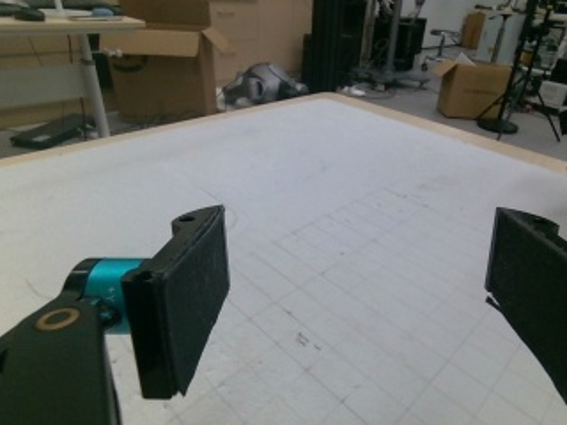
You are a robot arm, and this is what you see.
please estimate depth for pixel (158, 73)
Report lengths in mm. 2196 mm
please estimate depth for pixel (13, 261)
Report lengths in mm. 269 mm
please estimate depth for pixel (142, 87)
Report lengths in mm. 2238 mm
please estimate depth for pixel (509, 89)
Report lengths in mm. 2420 mm
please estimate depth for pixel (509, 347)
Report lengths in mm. 205 mm
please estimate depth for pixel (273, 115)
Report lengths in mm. 547 mm
